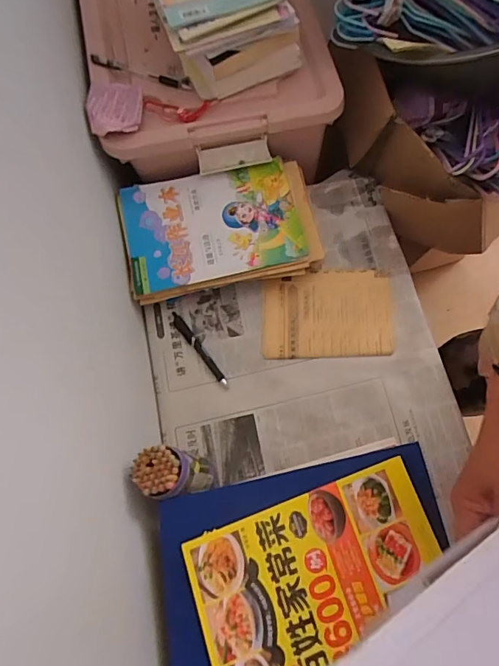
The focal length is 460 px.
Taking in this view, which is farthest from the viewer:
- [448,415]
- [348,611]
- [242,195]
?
[242,195]

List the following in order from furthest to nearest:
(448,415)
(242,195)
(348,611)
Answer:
1. (242,195)
2. (448,415)
3. (348,611)

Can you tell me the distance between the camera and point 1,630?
70.2cm

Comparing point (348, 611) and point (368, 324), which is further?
point (368, 324)

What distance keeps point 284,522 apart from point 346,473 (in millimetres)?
84

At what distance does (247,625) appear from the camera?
0.46 m

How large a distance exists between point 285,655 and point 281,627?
0.073ft

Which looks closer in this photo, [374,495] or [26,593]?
[374,495]

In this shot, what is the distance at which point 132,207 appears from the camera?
2.380ft

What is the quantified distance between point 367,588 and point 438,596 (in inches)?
7.72

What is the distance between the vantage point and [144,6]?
0.74 meters

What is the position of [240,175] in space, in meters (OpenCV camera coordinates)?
(-0.011, -0.253, 0.728)

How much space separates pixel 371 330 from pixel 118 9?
0.66 meters

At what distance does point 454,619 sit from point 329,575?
0.20 metres

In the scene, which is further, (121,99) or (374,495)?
(121,99)

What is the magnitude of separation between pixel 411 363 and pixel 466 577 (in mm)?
423

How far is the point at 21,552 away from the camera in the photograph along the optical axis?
0.75 metres

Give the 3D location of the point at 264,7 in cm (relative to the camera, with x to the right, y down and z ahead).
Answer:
(2.2, -42.5, 57.8)

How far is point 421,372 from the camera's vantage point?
0.67 meters

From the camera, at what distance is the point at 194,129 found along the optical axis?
0.66m

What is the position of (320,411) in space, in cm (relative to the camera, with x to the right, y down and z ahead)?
(10.8, 11.2, 67.6)

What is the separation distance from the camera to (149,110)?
2.222ft

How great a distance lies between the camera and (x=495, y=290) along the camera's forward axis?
3.573 ft
